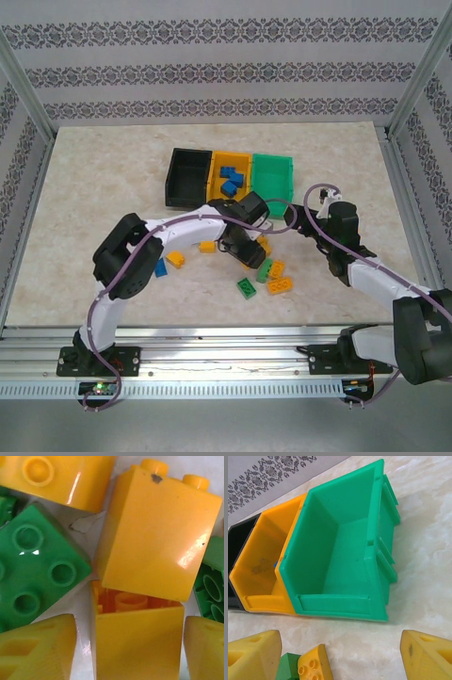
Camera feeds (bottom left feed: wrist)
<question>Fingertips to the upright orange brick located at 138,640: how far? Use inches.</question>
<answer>0.5 in</answer>
